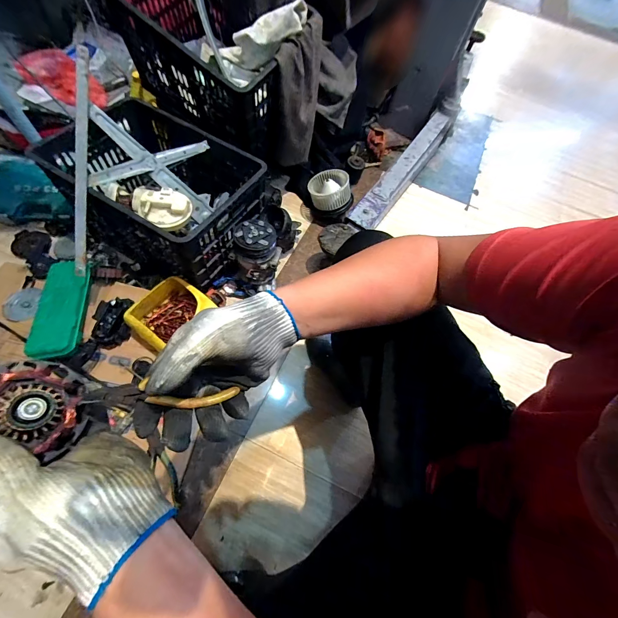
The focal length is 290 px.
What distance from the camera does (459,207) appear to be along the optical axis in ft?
4.295

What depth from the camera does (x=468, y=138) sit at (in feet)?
5.400

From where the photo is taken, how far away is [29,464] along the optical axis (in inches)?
7.12

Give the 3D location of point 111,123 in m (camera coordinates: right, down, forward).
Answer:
(-0.439, -0.414, 0.640)

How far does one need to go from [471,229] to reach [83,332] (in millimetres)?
1474

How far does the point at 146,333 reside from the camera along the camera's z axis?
706 mm

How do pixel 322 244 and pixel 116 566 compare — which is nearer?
pixel 116 566

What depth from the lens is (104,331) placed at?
28.62 inches

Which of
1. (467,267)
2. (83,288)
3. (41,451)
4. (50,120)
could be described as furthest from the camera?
(50,120)

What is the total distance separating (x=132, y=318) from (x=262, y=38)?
79.9cm

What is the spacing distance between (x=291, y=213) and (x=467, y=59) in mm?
1815

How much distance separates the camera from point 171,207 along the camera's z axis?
0.695 meters

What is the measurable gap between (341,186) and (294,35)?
414mm

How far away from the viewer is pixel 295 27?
2.357 feet

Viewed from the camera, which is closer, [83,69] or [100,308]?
[83,69]

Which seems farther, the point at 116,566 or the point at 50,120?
the point at 50,120

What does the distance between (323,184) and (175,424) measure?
95.1cm

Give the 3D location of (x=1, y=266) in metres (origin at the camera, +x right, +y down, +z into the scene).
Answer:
(-0.901, -0.126, 0.843)

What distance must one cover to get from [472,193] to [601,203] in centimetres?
75.7

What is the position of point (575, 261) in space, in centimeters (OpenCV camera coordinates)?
(19.5, -3.5, 21.0)

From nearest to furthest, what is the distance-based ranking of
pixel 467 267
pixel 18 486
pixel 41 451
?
pixel 18 486, pixel 41 451, pixel 467 267

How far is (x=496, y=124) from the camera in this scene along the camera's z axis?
189.8 cm

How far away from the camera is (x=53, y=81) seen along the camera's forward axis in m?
1.017
